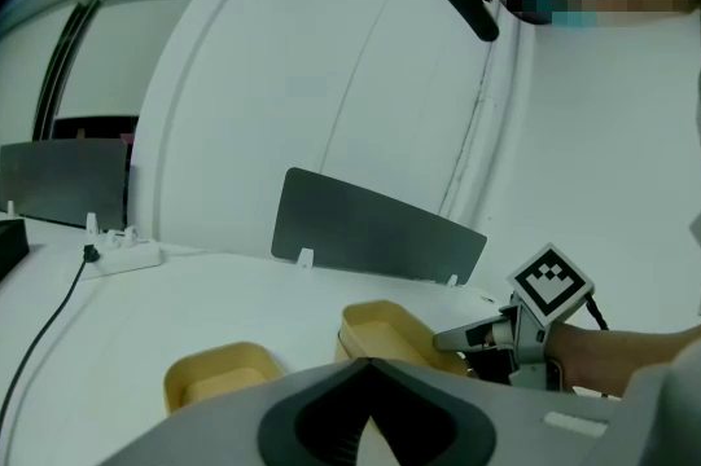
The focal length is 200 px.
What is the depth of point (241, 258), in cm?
45.7
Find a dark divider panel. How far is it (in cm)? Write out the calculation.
Location: (376, 229)
Edges: (371, 273), (387, 197)
Size in pixels = sqrt((387 - 371)^2 + (273 - 197)^2) = 78 px
Real size: about 23.8 cm
Depth = focal length * real size / size in pixels = 200 * 23.8 / 78 = 61.0 cm
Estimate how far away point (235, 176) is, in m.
0.459
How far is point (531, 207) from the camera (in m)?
0.736
